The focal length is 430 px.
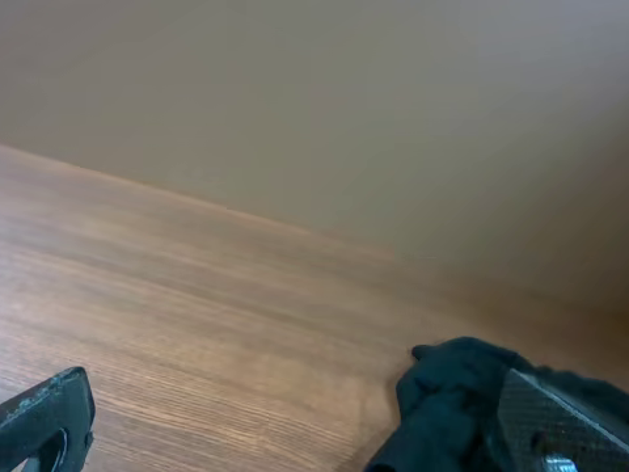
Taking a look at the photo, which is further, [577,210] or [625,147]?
[577,210]

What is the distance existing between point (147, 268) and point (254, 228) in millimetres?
178

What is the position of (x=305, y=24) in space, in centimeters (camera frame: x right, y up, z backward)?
(-1.1, 25.8, -51.5)

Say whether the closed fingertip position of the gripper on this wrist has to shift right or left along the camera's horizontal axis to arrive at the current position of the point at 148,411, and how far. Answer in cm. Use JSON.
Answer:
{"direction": "left", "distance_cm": 11.3}

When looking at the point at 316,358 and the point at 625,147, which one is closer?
the point at 316,358

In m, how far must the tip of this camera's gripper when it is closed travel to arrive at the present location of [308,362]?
0.293

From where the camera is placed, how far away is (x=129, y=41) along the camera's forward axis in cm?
54.3

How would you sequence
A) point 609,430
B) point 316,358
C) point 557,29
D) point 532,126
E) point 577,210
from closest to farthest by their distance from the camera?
1. point 609,430
2. point 316,358
3. point 557,29
4. point 532,126
5. point 577,210

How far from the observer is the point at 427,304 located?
52.2 cm

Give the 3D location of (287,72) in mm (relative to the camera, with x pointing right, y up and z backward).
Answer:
(-35, 209, -542)

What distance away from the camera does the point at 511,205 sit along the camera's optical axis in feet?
1.937

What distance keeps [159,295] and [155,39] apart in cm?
34.2

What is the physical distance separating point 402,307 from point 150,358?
0.290 meters

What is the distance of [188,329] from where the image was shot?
375 millimetres

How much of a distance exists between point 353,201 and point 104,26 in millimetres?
400

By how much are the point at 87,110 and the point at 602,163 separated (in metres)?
0.699

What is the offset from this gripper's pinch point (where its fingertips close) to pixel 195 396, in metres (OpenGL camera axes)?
(-0.086, -0.085, -0.219)

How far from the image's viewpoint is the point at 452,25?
0.501m

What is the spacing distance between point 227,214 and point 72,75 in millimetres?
281

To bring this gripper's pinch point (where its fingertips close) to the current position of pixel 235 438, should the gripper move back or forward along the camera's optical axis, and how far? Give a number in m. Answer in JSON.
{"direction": "forward", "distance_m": 0.196}

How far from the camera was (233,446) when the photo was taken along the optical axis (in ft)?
0.935

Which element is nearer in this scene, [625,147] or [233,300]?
[233,300]

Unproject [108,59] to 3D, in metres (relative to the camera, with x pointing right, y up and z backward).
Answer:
(-0.275, 0.235, -0.556)

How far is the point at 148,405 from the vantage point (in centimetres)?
29.5

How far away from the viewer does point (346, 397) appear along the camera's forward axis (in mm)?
352

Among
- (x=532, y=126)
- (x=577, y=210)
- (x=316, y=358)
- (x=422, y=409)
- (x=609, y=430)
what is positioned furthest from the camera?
(x=577, y=210)

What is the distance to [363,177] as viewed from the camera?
0.593 metres
